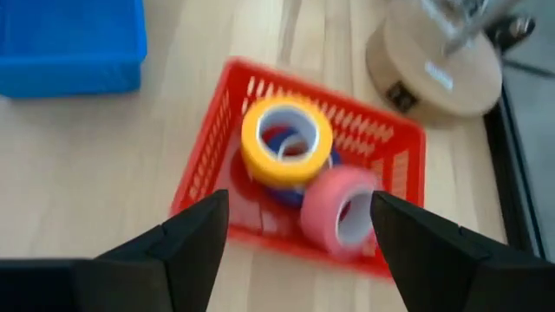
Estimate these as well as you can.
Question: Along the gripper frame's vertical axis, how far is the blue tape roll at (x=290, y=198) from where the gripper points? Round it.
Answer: 4 centimeters down.

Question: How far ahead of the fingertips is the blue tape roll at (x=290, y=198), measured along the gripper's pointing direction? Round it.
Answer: 8 centimeters.

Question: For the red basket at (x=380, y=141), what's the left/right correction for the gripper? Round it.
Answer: 7 centimeters right.

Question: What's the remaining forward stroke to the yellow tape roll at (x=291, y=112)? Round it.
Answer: 9 centimeters.

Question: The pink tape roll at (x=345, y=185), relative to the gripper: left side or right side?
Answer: Right.

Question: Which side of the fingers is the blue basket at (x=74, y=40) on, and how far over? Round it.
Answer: 17 centimeters left.

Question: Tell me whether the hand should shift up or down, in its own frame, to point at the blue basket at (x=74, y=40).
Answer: Up.

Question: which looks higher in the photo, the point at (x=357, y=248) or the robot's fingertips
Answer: The robot's fingertips.

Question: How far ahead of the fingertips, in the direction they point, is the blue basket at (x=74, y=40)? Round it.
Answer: 14 centimeters.

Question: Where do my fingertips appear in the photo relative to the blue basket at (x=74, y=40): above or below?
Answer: Below.

